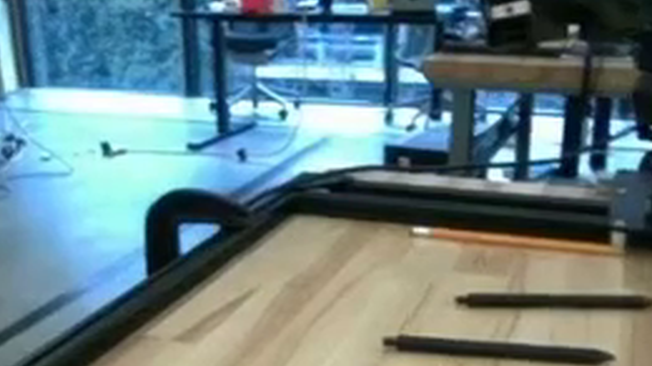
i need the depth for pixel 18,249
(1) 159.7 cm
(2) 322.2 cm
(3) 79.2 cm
(2) 322.2 cm
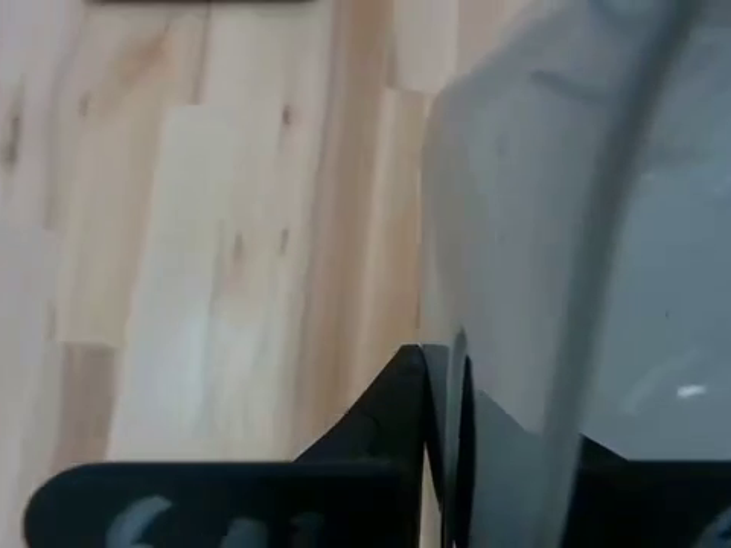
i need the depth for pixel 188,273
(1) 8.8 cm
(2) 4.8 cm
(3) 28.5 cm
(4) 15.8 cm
(3) 28.5 cm
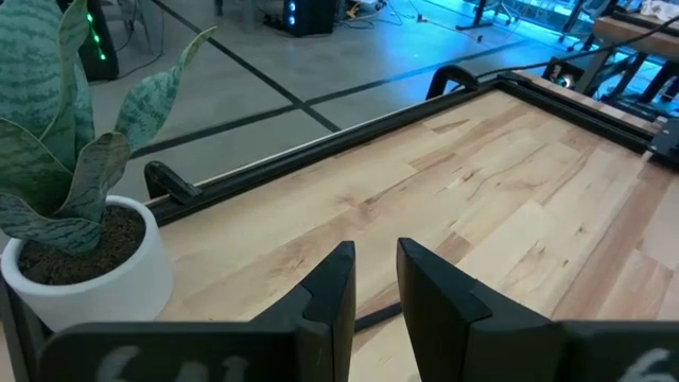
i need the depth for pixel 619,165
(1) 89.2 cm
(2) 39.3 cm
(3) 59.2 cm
(3) 59.2 cm
